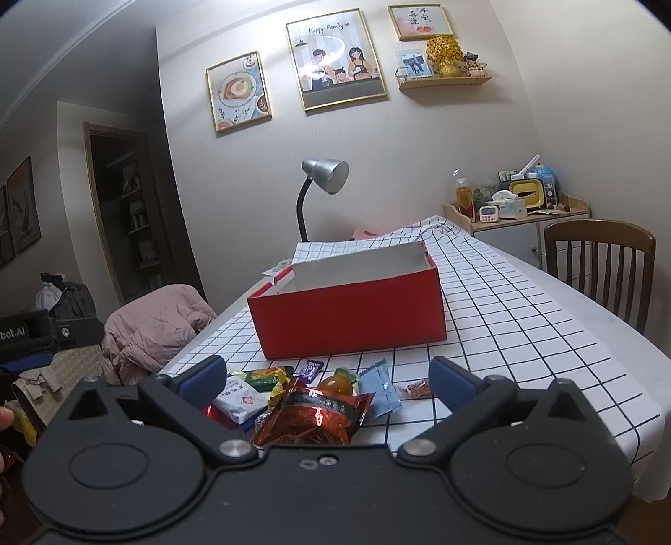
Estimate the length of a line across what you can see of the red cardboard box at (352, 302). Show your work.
Physical size ≈ 27.5 cm
Endpoints: (252, 317), (441, 289)
Size in the image = √((441 - 252)² + (317 - 289)²) = 191 px
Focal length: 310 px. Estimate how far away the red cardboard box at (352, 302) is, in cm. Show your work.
Distance from the camera = focal length · physical size / size in the image = 310 · 27.5 / 191 = 44.6 cm
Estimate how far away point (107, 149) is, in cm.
250.0
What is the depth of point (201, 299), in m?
1.344
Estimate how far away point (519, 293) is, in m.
0.489
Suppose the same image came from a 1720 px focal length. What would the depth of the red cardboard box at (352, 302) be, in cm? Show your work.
Distance from the camera = focal length · physical size / size in the image = 1720 · 27.5 / 191 = 247.6 cm
